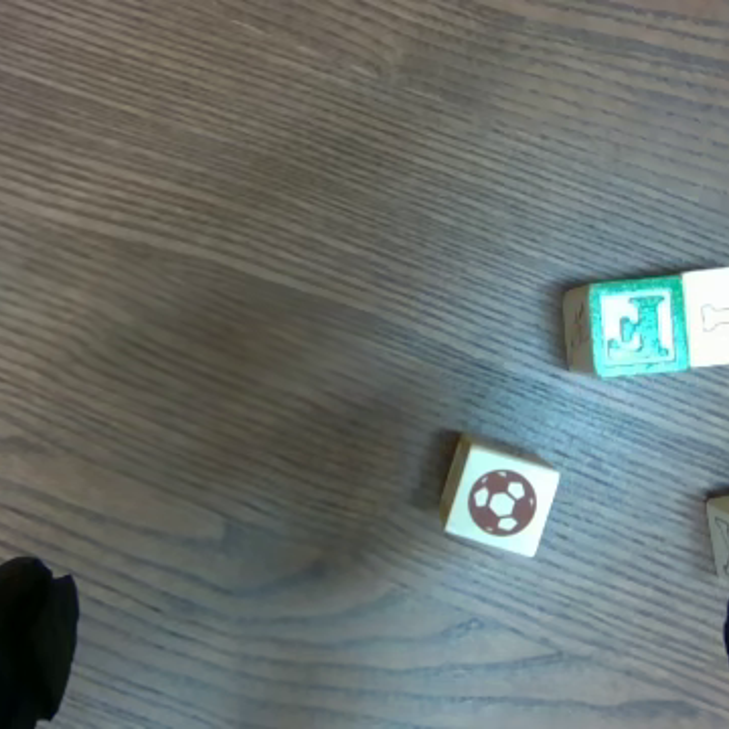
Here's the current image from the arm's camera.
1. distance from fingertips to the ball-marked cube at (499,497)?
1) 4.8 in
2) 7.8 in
1
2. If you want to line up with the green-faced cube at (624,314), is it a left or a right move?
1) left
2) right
2
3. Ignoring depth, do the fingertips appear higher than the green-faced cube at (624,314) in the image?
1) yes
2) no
2
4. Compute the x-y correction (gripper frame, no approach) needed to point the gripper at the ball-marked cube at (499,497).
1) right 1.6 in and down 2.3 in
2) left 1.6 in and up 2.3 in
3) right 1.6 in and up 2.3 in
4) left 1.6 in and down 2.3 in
1
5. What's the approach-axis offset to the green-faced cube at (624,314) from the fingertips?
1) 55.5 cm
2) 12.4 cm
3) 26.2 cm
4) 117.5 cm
2
